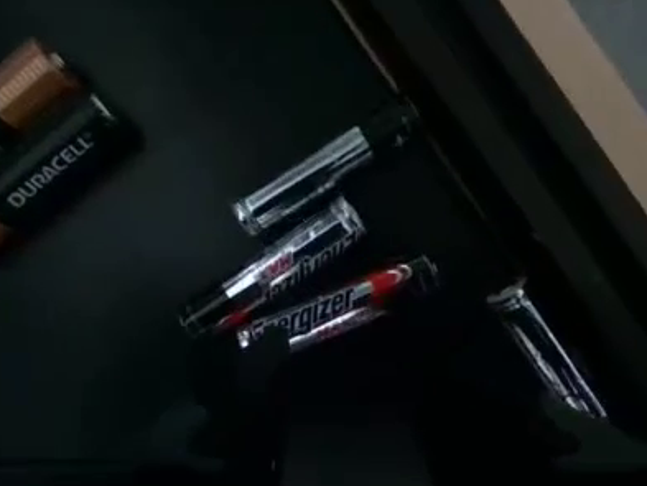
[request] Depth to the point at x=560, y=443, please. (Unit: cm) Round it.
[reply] 6 cm from the camera.
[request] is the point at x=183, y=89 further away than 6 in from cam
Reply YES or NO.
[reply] NO.
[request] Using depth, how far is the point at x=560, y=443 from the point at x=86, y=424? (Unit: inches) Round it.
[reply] Around 4 in.
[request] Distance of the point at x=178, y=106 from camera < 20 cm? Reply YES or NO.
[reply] YES.
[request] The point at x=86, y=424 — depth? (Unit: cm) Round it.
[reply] 12 cm or so.
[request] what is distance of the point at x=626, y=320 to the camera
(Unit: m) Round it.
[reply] Somewhere near 0.10 m.
